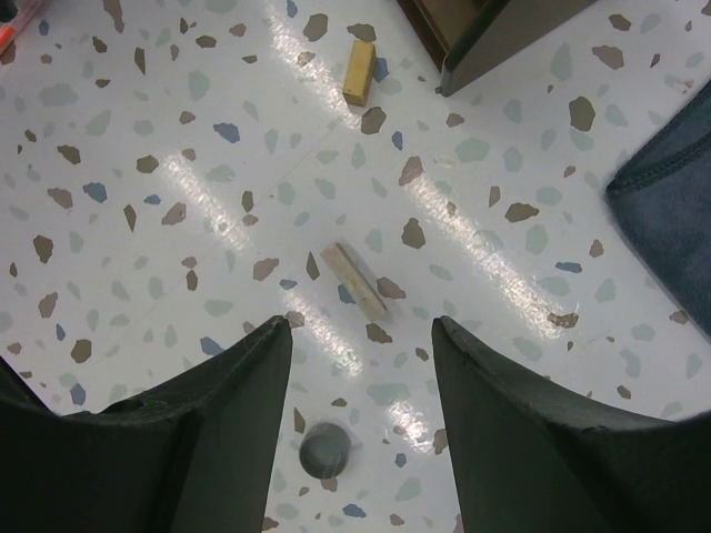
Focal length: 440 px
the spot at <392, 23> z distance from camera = 27.7 centimeters
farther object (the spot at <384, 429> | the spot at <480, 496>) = The spot at <384, 429>
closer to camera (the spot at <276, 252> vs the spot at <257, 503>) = The spot at <257, 503>
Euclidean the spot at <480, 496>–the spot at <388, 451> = 21.6 centimeters
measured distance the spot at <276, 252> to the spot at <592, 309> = 20.8 centimeters
